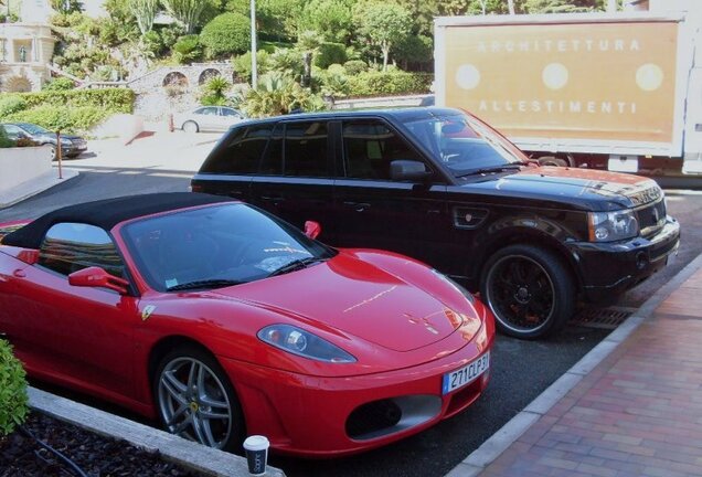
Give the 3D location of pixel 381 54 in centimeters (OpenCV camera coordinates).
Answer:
(267, -1617, 6875)

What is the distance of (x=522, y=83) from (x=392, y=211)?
29.7 ft

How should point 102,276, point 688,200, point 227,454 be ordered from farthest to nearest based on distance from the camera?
point 688,200
point 102,276
point 227,454

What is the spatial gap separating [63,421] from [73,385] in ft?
3.35

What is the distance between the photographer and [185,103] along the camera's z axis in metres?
52.5

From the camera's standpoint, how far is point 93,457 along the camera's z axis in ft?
11.5

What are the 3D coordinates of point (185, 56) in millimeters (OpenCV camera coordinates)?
(-12252, -13481, 58000)

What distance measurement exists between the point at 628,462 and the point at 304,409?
1.61 meters

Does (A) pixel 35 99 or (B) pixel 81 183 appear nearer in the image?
(B) pixel 81 183

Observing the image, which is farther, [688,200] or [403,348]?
[688,200]

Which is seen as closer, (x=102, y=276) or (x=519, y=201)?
(x=102, y=276)

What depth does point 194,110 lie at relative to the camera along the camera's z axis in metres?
38.3

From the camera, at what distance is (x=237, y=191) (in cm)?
764

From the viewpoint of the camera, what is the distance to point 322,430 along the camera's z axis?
3684 mm

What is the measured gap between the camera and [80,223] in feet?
16.4

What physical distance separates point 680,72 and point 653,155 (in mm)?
1475

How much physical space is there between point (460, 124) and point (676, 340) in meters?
2.57

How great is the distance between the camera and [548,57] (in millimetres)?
14336

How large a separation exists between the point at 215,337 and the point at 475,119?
414 centimetres

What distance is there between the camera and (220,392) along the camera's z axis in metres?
3.97

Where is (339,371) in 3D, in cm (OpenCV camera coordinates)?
(-6, 63, 371)

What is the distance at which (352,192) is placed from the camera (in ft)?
22.2

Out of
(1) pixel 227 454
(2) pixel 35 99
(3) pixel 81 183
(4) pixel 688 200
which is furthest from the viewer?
(2) pixel 35 99
